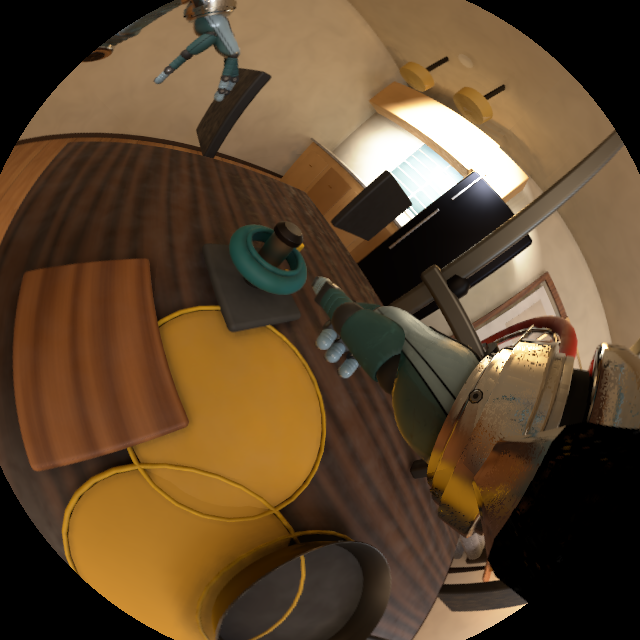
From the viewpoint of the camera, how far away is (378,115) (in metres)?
2.177

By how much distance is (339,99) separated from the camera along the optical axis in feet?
5.999

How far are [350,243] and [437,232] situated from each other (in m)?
0.985

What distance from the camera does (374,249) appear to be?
1930 mm

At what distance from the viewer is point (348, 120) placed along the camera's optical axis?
2.252m

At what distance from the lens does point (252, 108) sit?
1.575m

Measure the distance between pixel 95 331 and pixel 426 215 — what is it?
6.807ft

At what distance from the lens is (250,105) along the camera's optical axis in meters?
1.521

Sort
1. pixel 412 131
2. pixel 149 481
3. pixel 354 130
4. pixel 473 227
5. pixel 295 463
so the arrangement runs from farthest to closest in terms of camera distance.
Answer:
1. pixel 354 130
2. pixel 412 131
3. pixel 473 227
4. pixel 295 463
5. pixel 149 481

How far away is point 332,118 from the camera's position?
2145 mm

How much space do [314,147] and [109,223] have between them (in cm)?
313.0

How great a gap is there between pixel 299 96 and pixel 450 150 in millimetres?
1997

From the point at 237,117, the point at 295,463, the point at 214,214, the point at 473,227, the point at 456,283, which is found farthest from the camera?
the point at 473,227

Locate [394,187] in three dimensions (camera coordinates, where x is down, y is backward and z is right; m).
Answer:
(-0.696, -0.915, 0.391)

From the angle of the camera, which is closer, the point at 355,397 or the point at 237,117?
the point at 355,397

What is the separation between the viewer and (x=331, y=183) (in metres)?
2.249

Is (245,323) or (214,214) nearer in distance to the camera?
(245,323)

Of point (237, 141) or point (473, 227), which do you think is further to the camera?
point (237, 141)

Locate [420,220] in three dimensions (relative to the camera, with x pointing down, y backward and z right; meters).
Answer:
(-0.888, -1.602, 0.897)

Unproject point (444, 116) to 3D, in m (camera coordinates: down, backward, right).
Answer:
(-2.466, -1.379, 1.509)

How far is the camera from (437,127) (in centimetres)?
149.1

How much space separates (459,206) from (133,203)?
2.046m

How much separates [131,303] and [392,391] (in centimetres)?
26.3
